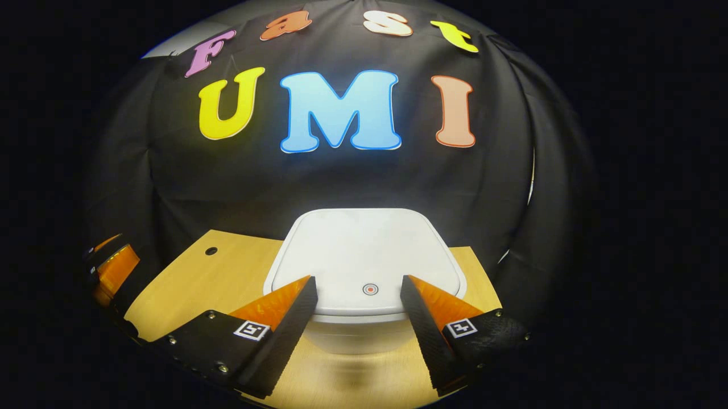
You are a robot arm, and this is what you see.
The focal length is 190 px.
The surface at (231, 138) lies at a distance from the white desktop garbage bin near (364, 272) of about 60.3 centimeters.
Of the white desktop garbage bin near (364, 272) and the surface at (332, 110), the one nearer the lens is the white desktop garbage bin near (364, 272).
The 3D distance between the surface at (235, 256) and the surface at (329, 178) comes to 43.9 centimeters.
